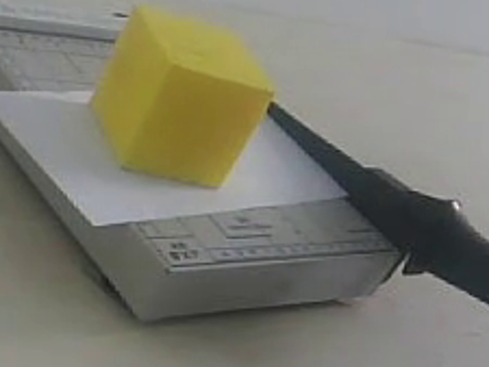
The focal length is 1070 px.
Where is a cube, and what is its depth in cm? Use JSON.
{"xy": [181, 98], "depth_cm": 50.5}
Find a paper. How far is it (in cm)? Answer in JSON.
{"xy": [57, 129], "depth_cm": 53.3}
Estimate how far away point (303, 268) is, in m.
0.53
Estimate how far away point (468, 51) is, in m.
1.12
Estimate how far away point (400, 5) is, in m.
1.03
